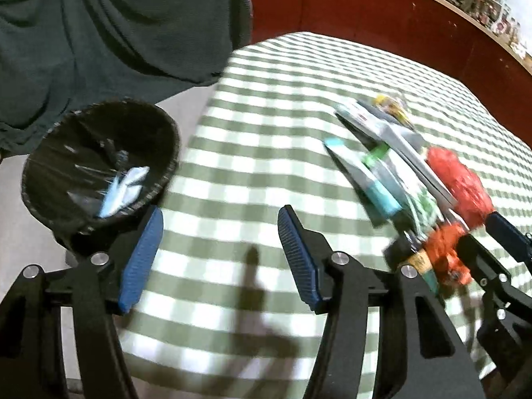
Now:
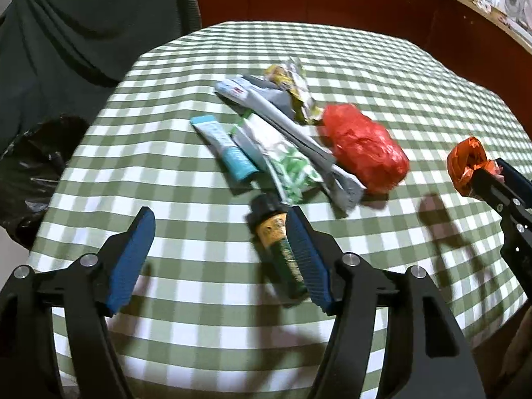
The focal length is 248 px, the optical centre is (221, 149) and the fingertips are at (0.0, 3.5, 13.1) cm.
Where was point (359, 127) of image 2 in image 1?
[464, 175]
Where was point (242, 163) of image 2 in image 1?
[389, 198]
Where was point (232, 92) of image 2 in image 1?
[358, 119]
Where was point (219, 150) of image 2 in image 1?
[362, 181]
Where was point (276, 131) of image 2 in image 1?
[411, 170]
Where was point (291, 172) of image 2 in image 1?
[425, 211]
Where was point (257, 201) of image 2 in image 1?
[400, 237]
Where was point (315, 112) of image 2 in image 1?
[421, 151]
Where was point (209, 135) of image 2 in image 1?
[348, 163]
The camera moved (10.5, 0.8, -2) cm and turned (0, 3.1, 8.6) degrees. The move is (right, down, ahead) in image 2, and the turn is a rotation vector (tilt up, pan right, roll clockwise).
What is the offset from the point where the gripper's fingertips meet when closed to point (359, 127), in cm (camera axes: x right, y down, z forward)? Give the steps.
In image 1: (464, 175)
Lens distortion: too large to triangulate
Estimated depth ≈ 16.6 cm
Right of the camera ≈ 10.5 cm
Down from the camera ≈ -1.7 cm
Offset = (right, down, depth) - fingertips = (10.5, -1.7, 16.6) - (0.0, 3.5, 13.1) = (10.5, -5.2, 3.5) cm
Would the fingertips close on that exact spot? no
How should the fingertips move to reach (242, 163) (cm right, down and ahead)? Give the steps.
In image 1: (389, 198)
Lens distortion: too large to triangulate
Estimated depth ≈ 17.6 cm
Right of the camera = (x - centre x) · depth / focal length = (242 - 221) · 17.6 / 248 = 1.5 cm
Down from the camera = (y - centre y) · depth / focal length = (163 - 149) · 17.6 / 248 = 1.0 cm
Offset = (right, down, depth) - fingertips = (1.5, 1.0, 17.6) - (0.0, 3.5, 13.1) = (1.5, -2.5, 4.5) cm
Would the fingertips close on that exact spot? no
